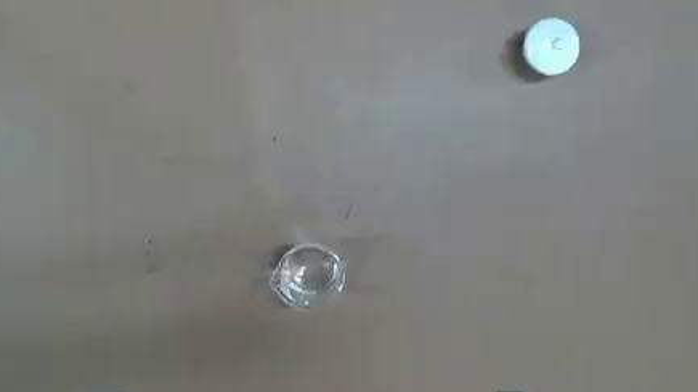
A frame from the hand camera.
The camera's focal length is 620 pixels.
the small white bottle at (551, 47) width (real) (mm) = 54
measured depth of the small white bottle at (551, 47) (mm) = 572
